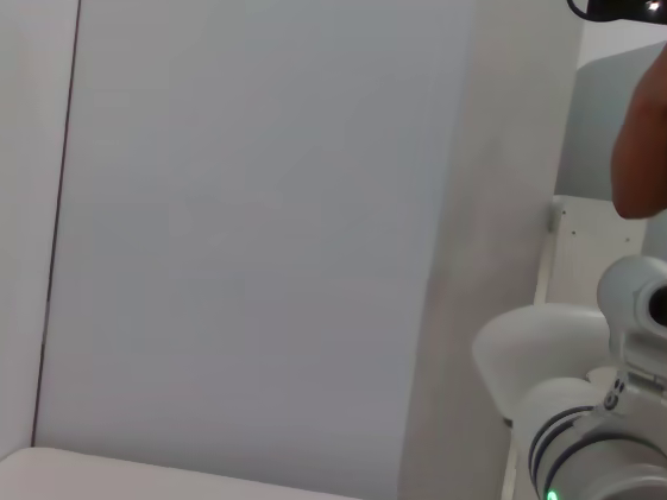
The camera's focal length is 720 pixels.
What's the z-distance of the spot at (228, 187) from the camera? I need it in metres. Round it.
0.75 metres
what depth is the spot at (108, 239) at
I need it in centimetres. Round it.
76 centimetres
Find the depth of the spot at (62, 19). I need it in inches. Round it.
29 inches
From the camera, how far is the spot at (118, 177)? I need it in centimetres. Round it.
76 centimetres
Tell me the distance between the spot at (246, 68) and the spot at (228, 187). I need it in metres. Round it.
0.12 metres
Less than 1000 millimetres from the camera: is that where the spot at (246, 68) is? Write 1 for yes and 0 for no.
1
